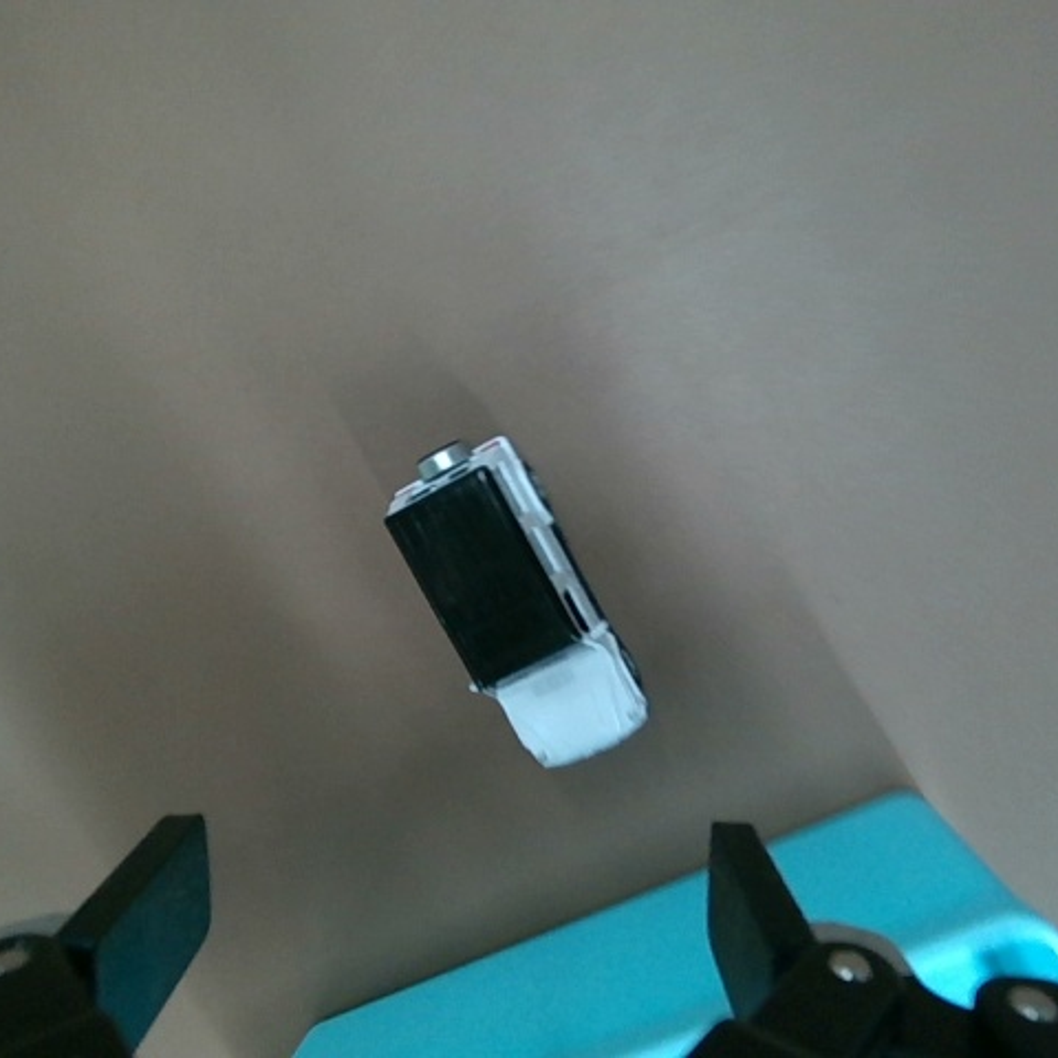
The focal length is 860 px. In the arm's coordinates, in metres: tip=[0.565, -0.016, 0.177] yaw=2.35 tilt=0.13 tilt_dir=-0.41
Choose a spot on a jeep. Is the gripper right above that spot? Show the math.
Jeep: pixel (512, 598)
Going straight down, the gripper lands at: (535, 643)
Error right in the image ≈ -0.007 m
Error up in the image ≈ 0.016 m
Image right, in the arm's axes = (cos(yaw), sin(yaw)) = (cos(2.35), sin(2.35)) = (-0.703, 0.711)
Image up, in the arm's axes = (-sin(yaw), cos(yaw)) = (-0.711, -0.703)
Move = error right × image right + error up × image up = -0.007 × (-0.703, 0.711) + 0.016 × (-0.711, -0.703) = (-0.006, -0.016) m
New position = tip + move = (0.565, -0.016) + (-0.006, -0.016) = (0.559, -0.032) m
Distance to move = √((-0.006)² + (-0.016)²) = 0.017 m
Lined up (within 0.02 m)? 0.017 < 0.02, so yes
